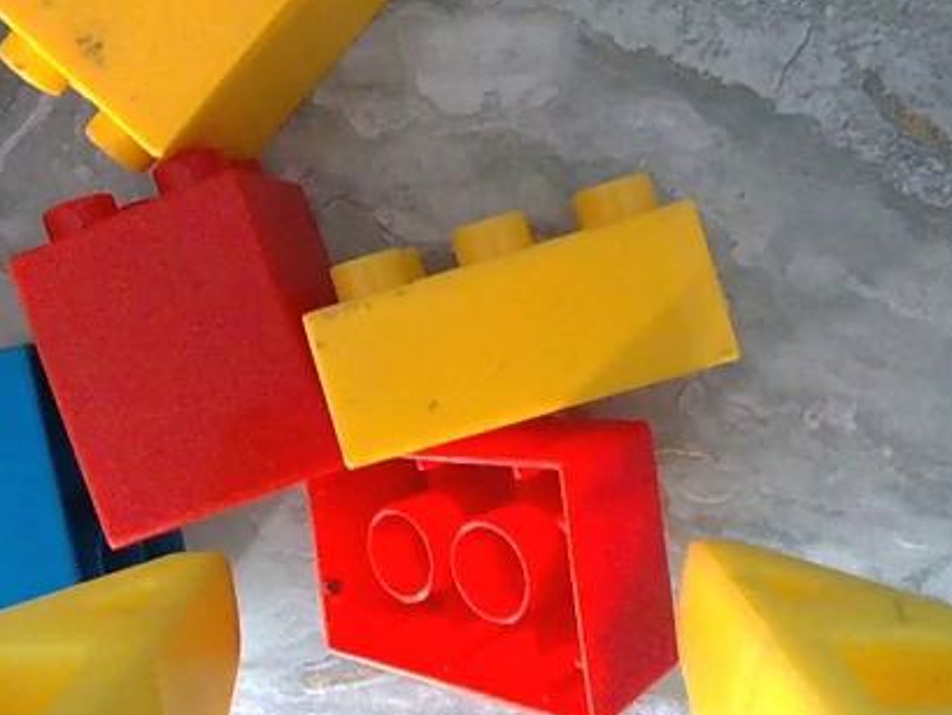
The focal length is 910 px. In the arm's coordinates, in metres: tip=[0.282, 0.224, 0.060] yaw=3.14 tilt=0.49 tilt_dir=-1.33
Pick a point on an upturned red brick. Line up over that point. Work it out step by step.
Upturned red brick: at (494, 562)
Where the gripper would land: (481, 535)
Error right in the picture ≈ 0.002 m
Error up in the picture ≈ -0.003 m
Picture right, in the arm's axes = (cos(yaw), sin(yaw)) = (cos(3.14), sin(3.14)) = (-1.000, 0.002)
Picture up, in the arm's axes = (-sin(yaw), cos(yaw)) = (-0.002, -1.000)
Move = error right × picture right + error up × picture up = 0.002 × (-1.000, 0.002) + (-0.003) × (-0.002, -1.000) = (-0.002, 0.003) m
Goal = tip + move = (0.282, 0.224) + (-0.002, 0.003) = (0.280, 0.227) m
Distance to move = √((-0.002)² + 0.003²) = 0.004 m
Lined up before moving (within 0.02 m)? 0.004 < 0.02, so yes
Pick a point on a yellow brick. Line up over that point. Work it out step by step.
Yellow brick: at (517, 329)
Where the gripper would land: (481, 535)
Error right in the picture ≈ 0.006 m
Error up in the picture ≈ 0.026 m
Picture right, in the arm's axes = (cos(yaw), sin(yaw)) = (cos(3.14), sin(3.14)) = (-1.000, 0.002)
Picture up, in the arm's axes = (-sin(yaw), cos(yaw)) = (-0.002, -1.000)
Move = error right × picture right + error up × picture up = 0.006 × (-1.000, 0.002) + 0.026 × (-0.002, -1.000) = (-0.006, -0.026) m
Goal = tip + move = (0.282, 0.224) + (-0.006, -0.026) = (0.276, 0.198) m
Distance to move = √((-0.006)² + (-0.026)²) = 0.027 m
Lined up before moving (within 0.02 m)? 0.027 ≥ 0.02, so no
